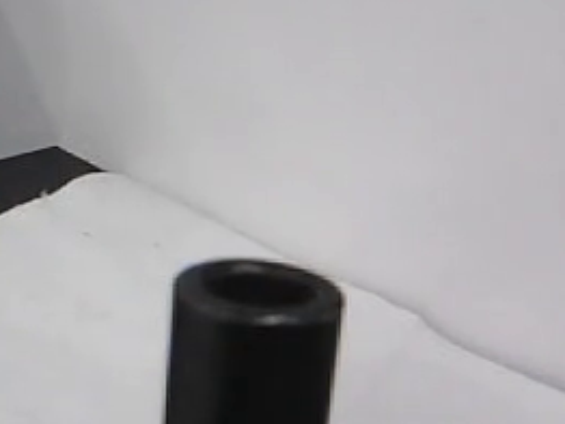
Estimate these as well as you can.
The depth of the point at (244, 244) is 83.5 cm.
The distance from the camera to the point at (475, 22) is 71.1 cm.
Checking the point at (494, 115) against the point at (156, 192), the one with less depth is the point at (494, 115).
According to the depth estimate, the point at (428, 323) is 79.2 cm from the camera.
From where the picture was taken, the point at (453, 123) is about 73.8 cm away.
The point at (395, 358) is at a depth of 74.3 cm.
